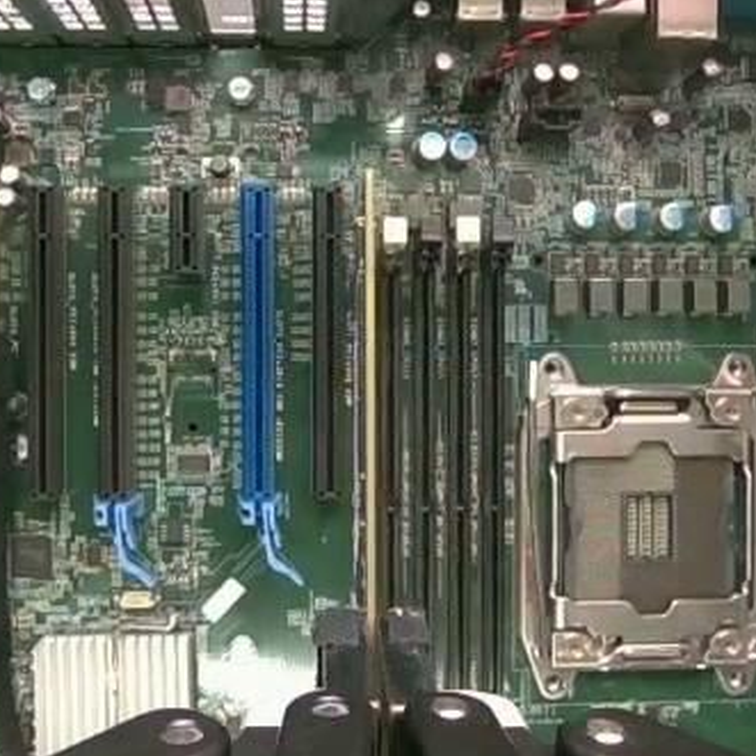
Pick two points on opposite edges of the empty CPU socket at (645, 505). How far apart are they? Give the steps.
True size ≈ 8.4 cm
Edges: (644, 385), (648, 669)
Size in the image = √((648 − 644)² + (669 − 385)²) = 284 px
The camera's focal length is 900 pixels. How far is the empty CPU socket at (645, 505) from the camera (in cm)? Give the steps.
Distance = focal length × true size ÷ size in the image = 900 × 8.4 ÷ 284 = 26.6 cm
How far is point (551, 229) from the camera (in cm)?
26.9
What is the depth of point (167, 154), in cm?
26.6
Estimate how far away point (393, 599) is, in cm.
26.5
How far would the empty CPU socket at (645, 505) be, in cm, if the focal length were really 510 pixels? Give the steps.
Distance = focal length × true size ÷ size in the image = 510 × 8.4 ÷ 284 = 15.1 cm
